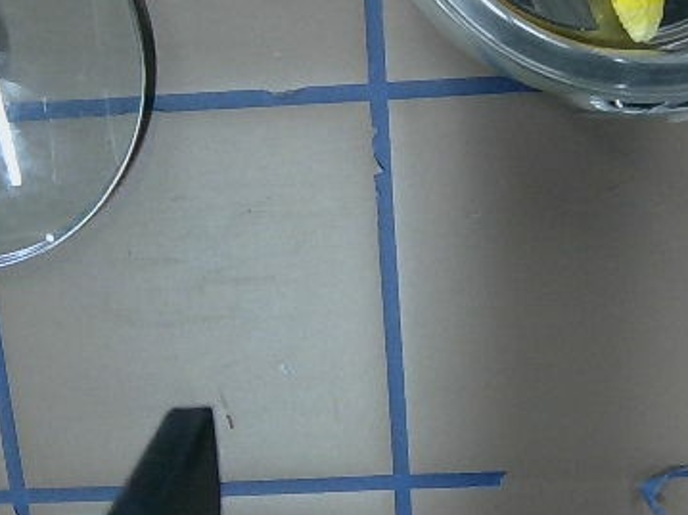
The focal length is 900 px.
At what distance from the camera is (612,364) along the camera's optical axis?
0.53 metres

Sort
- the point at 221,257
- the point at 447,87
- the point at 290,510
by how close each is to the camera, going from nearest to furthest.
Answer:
the point at 447,87 < the point at 221,257 < the point at 290,510

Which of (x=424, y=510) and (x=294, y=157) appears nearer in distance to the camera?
(x=294, y=157)

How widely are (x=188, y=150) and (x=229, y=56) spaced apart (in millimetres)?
59

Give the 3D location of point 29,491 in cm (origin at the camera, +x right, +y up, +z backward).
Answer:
(-19.5, -14.6, -58.7)

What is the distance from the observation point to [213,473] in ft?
0.48

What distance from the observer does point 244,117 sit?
1.675 ft

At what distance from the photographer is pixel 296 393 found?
0.55 meters

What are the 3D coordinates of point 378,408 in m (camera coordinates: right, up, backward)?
(0.021, -0.091, -0.548)

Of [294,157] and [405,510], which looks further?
[405,510]

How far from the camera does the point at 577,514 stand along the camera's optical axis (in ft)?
1.81

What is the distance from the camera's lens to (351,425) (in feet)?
1.81

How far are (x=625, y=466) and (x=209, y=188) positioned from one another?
11.80 inches

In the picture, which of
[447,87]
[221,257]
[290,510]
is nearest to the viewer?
[447,87]

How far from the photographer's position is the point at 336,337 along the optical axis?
0.54m

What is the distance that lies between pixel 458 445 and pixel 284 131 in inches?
8.51

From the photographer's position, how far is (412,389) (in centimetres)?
54.2

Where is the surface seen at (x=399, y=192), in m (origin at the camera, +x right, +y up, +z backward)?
(0.032, 0.037, -0.512)

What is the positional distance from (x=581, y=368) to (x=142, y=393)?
265 millimetres

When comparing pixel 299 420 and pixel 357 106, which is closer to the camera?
pixel 357 106

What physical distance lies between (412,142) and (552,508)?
0.795ft

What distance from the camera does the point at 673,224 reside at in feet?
1.64

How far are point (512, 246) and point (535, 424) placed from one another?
4.41 inches
